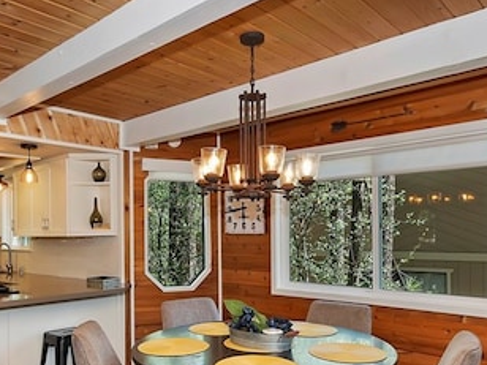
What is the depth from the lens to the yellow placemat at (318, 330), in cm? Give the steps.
Edges: (293, 328), (337, 331)
True size across the line of sight ≈ 28.4 cm
Size in the image = √((337 - 293)² + (331 - 328)²) = 44 px
Focal length ≈ 470 px
Depth = focal length × true size / size in the image = 470 × 28.4 / 44 = 303.4 cm
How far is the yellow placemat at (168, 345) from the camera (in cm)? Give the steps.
Edges: (136, 347), (208, 347)
True size across the line of sight ≈ 40.2 cm
Size in the image = 208 - 136 = 72 px
Depth = focal length × true size / size in the image = 470 × 40.2 / 72 = 262.4 cm
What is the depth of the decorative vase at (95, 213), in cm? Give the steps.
Edges: (94, 197), (96, 227)
True size across the line of sight ≈ 29.4 cm
Size in the image = √((96 - 94)² + (227 - 197)²) = 30 px
Depth = focal length × true size / size in the image = 470 × 29.4 / 30 = 460.6 cm
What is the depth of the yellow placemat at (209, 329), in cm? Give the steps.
Edges: (188, 329), (229, 329)
True size across the line of sight ≈ 27.0 cm
Size in the image = 229 - 188 = 41 px
Depth = focal length × true size / size in the image = 470 × 27.0 / 41 = 309.5 cm
